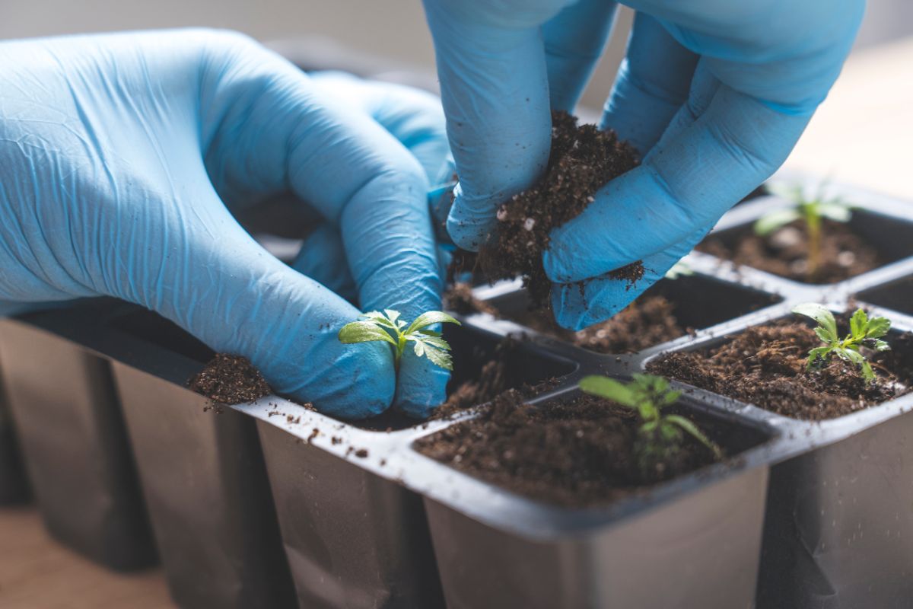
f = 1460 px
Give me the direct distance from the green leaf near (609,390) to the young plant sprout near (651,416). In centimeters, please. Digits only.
1.0

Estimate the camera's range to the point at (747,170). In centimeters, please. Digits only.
28.6

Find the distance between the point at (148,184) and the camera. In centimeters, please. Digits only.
31.6

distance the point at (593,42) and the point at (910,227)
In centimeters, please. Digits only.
11.9

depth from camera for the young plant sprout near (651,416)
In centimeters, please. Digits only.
26.4

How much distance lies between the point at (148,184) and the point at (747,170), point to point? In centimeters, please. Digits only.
12.7

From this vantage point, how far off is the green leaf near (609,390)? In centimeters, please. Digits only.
26.1

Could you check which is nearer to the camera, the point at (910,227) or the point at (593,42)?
point at (593,42)

